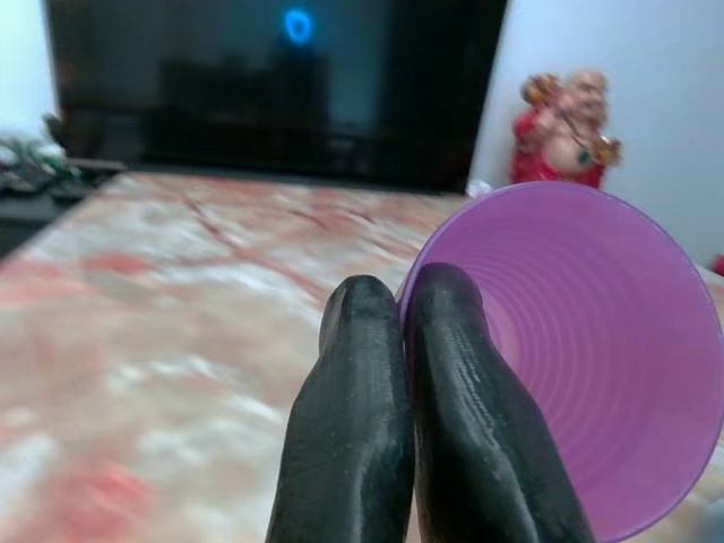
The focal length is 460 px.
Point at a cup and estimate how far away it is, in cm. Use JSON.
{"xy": [588, 351], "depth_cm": 13.1}
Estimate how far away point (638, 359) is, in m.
0.117
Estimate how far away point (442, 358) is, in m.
0.069
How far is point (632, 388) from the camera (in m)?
0.117
